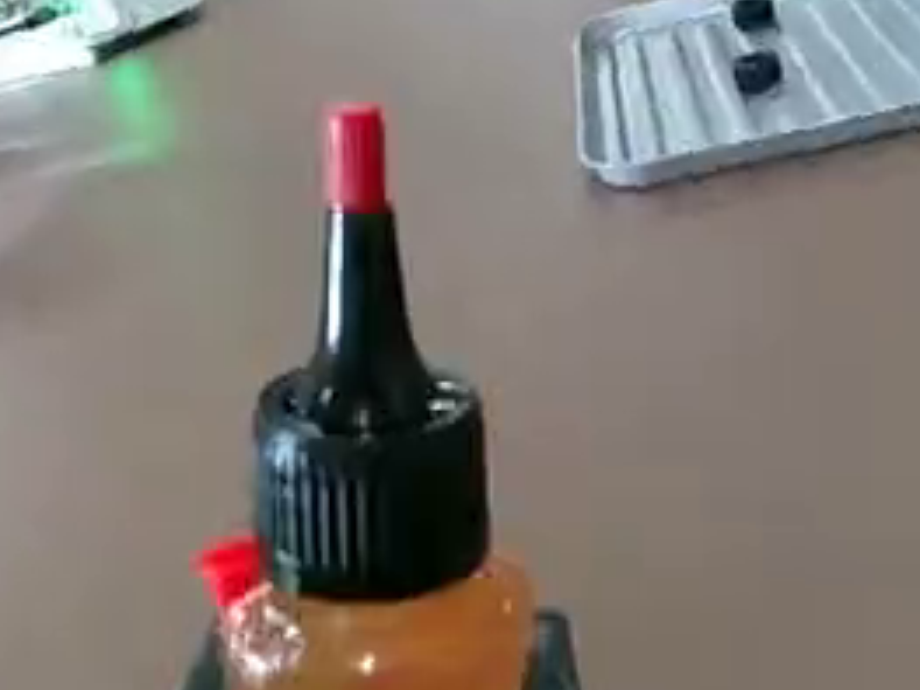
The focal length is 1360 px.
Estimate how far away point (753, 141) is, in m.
0.526
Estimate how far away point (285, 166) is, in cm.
69.8
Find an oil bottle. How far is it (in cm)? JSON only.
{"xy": [379, 639], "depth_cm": 11.5}
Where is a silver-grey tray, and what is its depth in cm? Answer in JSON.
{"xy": [893, 43], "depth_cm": 61.3}
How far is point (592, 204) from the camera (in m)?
0.537
